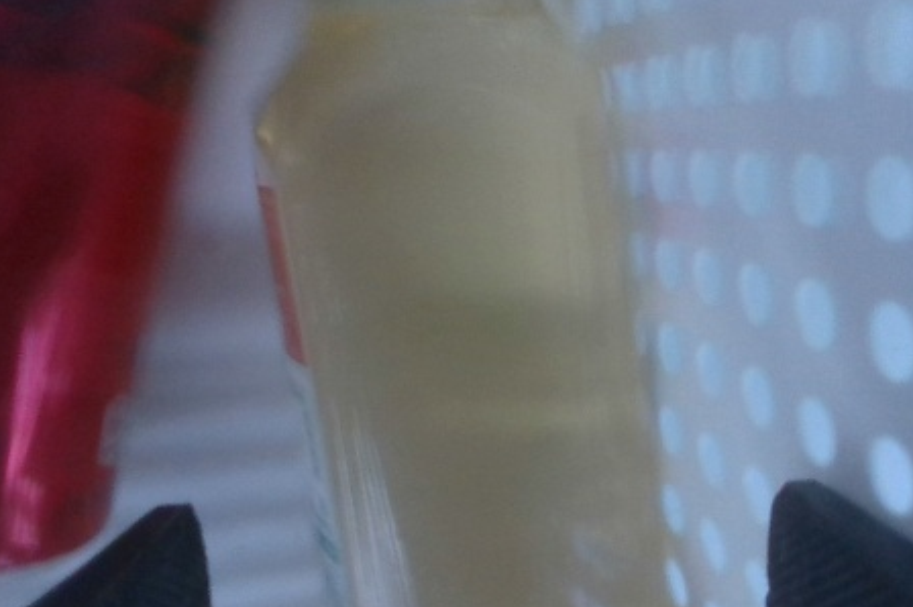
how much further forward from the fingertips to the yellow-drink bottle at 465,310 8.2 cm
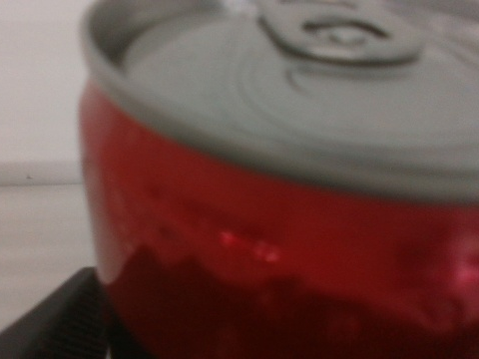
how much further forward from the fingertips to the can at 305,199 17.0 cm
